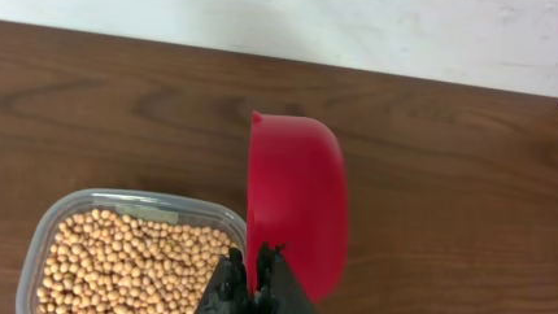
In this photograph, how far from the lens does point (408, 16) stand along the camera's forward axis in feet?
1.58

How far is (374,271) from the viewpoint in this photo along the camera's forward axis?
0.43 metres

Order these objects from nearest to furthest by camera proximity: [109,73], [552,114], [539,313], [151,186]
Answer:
[151,186], [109,73], [539,313], [552,114]

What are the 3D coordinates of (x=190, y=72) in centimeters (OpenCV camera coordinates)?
(-10.2, -9.7, 47.1)

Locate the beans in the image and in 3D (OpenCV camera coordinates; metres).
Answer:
(121, 279), at (-0.114, 0.089, 0.298)

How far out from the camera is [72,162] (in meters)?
0.38

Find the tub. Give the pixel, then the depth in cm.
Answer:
(43, 252), 27.9 cm

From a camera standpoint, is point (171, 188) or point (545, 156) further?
point (545, 156)

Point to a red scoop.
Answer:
(299, 201)

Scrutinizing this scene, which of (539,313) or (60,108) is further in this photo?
(539,313)

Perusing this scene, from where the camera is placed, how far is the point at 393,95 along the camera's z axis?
0.55 meters

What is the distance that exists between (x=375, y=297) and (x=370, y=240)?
0.06 m

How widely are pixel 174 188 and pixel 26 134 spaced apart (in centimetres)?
15.1

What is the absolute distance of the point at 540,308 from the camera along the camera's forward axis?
47.1cm

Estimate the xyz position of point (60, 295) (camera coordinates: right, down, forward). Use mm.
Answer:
(-149, 94, 277)

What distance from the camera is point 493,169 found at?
0.55 metres

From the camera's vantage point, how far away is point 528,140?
588 mm

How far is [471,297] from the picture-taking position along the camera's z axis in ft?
1.48

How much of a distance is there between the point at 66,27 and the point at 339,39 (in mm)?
315

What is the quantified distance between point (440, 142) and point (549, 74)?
20.0 centimetres
